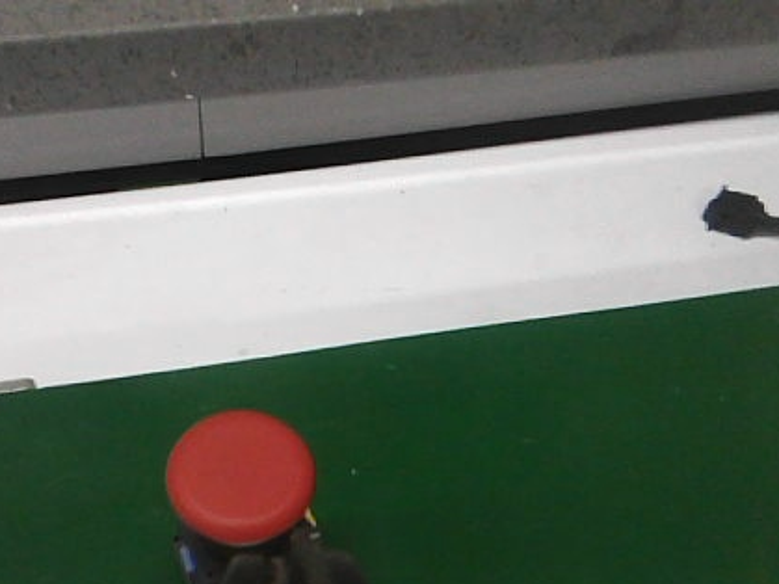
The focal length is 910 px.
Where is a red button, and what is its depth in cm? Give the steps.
Location: (242, 465)
Edge pixels: (168, 477), (315, 477)
Size in pixels = 315 - 168 = 147 px
True size ≈ 3.6 cm
Depth = focal length * true size / size in pixels = 910 * 3.6 / 147 = 22.3 cm
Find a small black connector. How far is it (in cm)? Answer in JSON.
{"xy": [739, 214], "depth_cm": 46.8}
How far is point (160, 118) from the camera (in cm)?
45.5
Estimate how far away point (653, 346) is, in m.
0.348
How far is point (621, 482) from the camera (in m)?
0.316
